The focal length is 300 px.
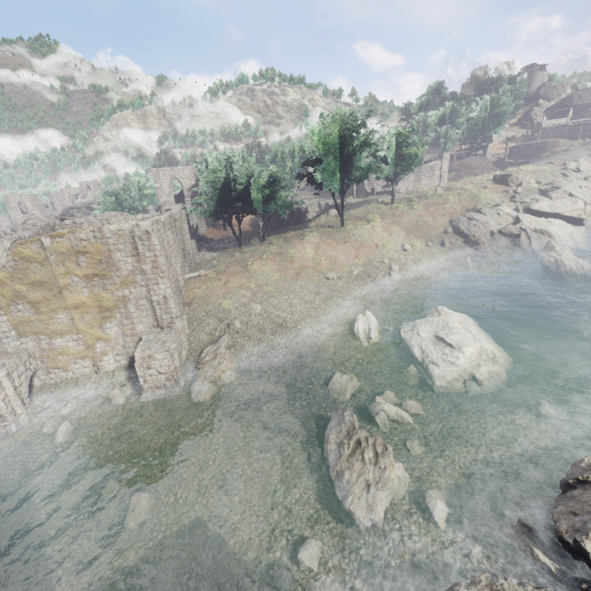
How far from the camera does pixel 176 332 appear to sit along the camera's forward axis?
784 inches

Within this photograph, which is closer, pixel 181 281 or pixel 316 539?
pixel 316 539

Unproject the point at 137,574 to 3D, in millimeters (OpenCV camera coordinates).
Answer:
(-5669, 10000, 10578)

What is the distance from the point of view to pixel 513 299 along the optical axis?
25469 mm

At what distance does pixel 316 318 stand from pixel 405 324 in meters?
6.72

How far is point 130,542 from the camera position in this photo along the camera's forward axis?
11.6 metres

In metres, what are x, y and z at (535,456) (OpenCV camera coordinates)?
(9.74, 6.55, 12.01)

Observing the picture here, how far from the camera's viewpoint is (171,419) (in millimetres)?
16734

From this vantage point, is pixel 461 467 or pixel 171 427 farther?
pixel 171 427

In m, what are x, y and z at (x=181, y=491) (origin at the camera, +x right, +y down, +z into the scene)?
(-5.05, 8.70, 13.09)

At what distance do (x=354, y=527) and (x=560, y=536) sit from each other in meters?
6.04

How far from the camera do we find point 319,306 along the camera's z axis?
25047 millimetres

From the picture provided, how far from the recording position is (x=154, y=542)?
1144 centimetres

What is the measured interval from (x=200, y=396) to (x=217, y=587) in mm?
9218

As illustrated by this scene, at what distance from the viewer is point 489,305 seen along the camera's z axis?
24766 mm

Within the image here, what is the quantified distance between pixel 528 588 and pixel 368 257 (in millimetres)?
27008

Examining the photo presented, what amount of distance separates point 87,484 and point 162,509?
15.2 ft

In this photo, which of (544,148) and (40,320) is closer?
(40,320)

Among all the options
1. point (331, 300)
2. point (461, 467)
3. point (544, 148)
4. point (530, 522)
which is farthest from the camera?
point (544, 148)

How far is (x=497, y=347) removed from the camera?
18.1 metres

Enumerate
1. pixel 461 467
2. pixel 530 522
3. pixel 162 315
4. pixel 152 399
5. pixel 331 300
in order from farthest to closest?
1. pixel 331 300
2. pixel 162 315
3. pixel 152 399
4. pixel 461 467
5. pixel 530 522

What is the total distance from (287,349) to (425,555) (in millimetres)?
12918

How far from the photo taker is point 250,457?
46.0ft
